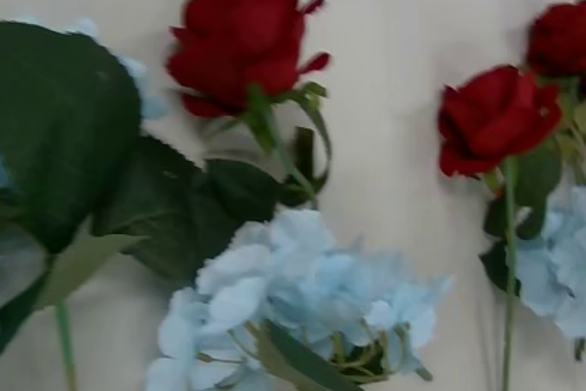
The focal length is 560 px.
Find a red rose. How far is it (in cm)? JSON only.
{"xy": [479, 124], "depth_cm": 39.7}
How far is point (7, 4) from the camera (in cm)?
27.2
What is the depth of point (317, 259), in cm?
26.3
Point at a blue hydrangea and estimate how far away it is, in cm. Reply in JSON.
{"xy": [205, 345], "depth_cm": 30.4}
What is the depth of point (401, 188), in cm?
41.4
